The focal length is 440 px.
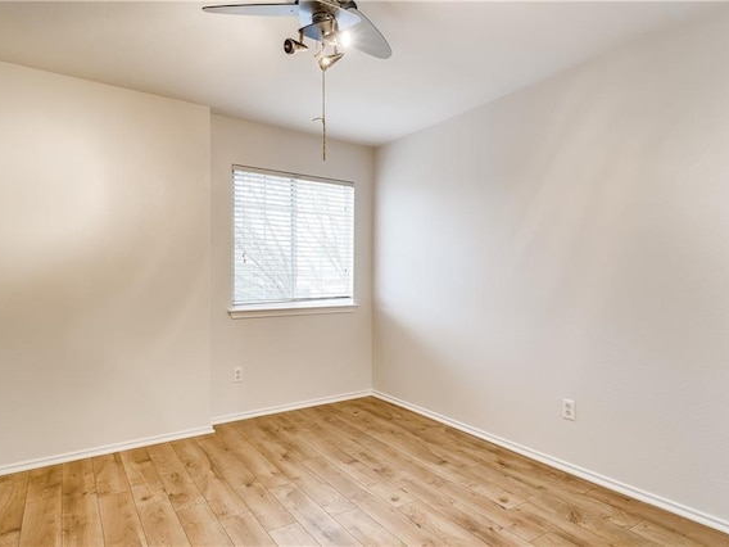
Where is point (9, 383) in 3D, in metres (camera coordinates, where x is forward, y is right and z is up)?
(2.52, -2.09, -0.65)

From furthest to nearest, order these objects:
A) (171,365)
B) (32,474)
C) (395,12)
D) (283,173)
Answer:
(283,173)
(171,365)
(32,474)
(395,12)

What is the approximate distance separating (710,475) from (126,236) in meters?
3.50

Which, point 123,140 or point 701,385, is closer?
point 701,385

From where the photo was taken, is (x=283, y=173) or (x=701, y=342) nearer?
(x=701, y=342)

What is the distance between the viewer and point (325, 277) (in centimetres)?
406

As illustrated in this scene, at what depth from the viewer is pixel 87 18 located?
2.04 m

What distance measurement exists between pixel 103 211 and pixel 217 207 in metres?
0.82

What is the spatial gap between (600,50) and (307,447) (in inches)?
117

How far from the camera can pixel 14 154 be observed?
251cm

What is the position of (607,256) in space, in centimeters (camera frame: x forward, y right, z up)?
(246, 134, 10)

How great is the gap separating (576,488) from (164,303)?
279 cm

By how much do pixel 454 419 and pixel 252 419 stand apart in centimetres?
161

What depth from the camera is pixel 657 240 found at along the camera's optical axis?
2.26 meters

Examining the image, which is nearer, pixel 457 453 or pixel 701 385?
pixel 701 385

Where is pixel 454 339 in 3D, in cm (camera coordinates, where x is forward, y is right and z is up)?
(343, 70, -51)

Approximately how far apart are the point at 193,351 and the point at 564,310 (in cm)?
252

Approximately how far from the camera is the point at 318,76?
2.68m

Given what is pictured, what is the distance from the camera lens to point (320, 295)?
404 cm

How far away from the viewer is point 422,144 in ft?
12.2

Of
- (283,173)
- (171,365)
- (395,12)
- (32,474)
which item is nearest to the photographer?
(395,12)

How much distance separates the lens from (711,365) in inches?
82.2

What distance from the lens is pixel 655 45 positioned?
226 cm
